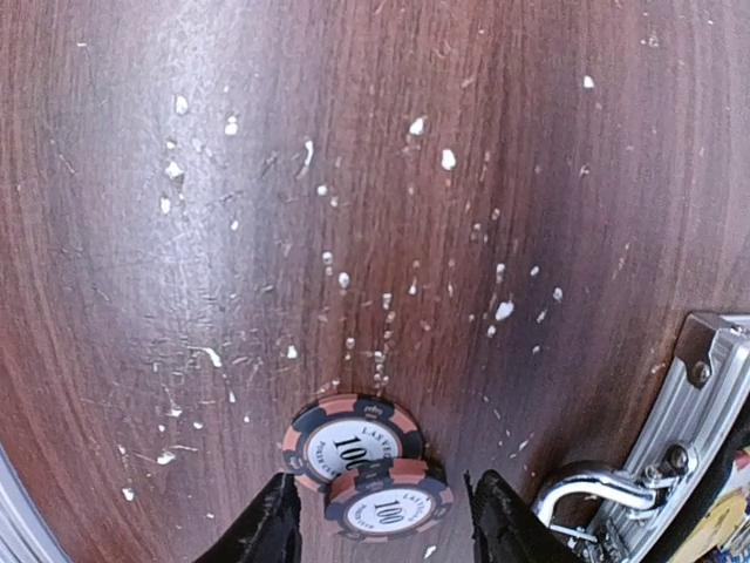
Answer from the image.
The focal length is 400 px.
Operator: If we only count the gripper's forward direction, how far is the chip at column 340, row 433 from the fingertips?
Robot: Approximately 0.6 in
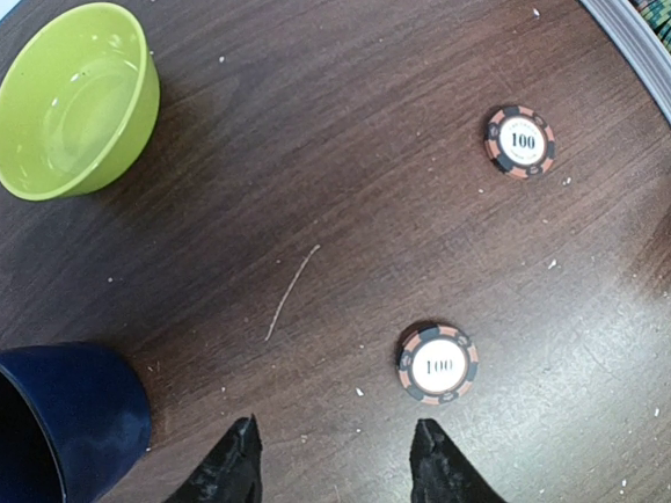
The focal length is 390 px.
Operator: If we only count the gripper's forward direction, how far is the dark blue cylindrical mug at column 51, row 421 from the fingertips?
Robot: Approximately 0.4 in
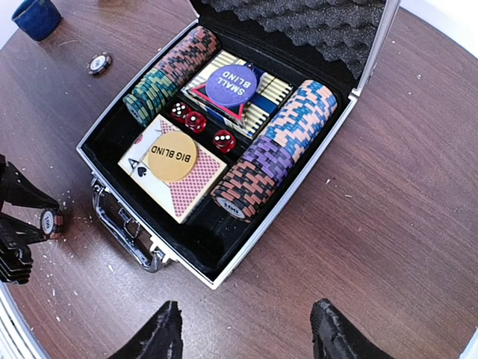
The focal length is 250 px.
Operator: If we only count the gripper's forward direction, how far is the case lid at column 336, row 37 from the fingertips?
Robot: Approximately 5.6 in
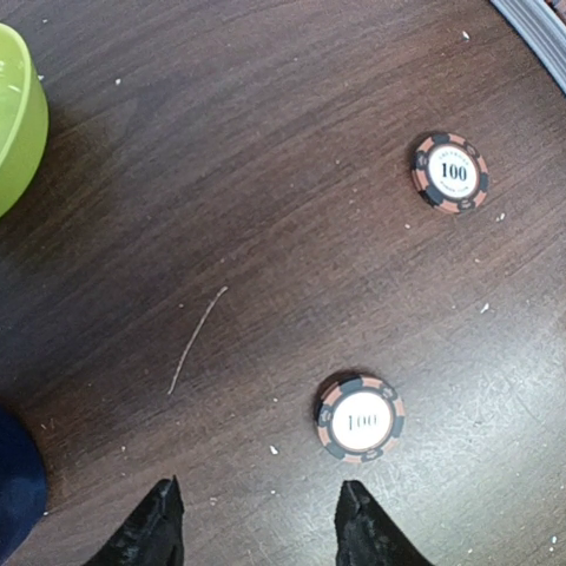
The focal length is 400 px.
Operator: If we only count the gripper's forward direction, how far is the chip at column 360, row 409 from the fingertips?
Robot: Approximately 2.7 in
